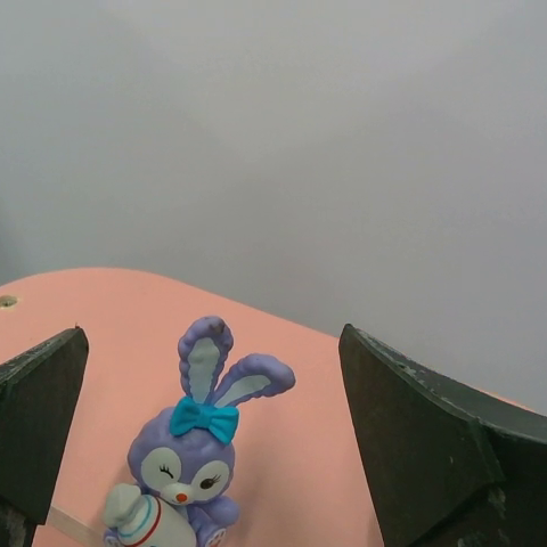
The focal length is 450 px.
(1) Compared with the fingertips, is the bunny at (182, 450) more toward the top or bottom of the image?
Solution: bottom
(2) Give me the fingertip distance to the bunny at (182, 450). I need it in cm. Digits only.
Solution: 4
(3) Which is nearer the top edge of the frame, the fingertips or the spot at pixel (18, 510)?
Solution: the fingertips
